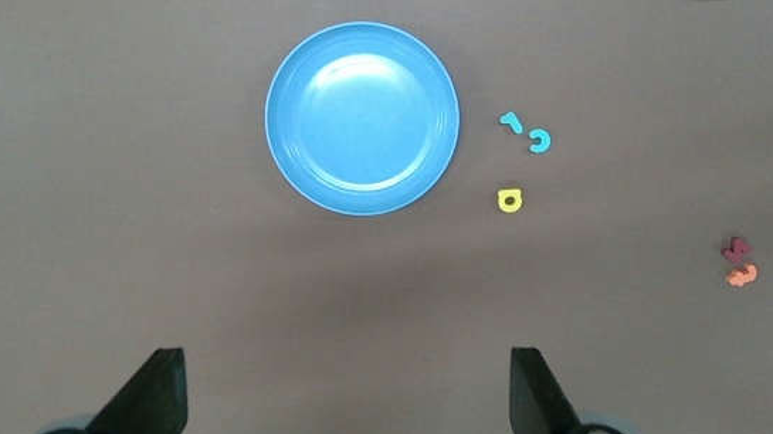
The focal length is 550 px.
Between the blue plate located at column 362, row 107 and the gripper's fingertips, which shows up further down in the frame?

the gripper's fingertips

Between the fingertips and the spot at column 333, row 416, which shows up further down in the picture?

the spot at column 333, row 416

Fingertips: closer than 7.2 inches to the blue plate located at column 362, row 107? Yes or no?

no

